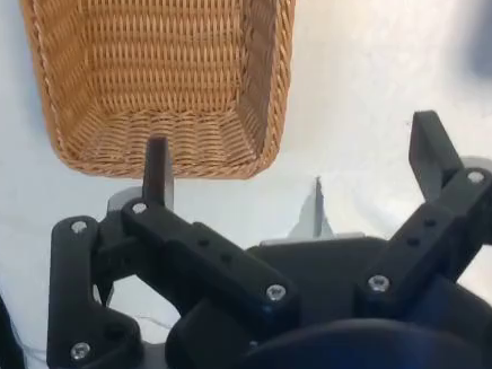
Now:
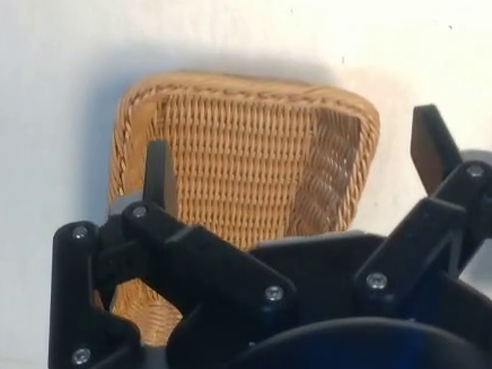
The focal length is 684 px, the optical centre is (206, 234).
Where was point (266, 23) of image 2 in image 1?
out of view
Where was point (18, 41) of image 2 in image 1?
out of view
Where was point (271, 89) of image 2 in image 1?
out of view
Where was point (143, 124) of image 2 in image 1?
out of view
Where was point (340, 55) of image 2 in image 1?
out of view
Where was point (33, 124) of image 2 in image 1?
out of view
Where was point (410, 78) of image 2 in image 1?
out of view
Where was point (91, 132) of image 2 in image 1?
out of view
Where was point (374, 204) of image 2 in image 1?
out of view
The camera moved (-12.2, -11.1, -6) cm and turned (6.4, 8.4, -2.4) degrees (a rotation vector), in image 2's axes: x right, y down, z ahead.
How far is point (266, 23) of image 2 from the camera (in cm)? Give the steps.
In image 1: out of view, so can't triangulate
Depth by eye ≈ 51.6 cm
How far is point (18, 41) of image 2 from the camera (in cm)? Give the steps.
In image 1: out of view, so can't triangulate
Depth by eye ≈ 51.4 cm
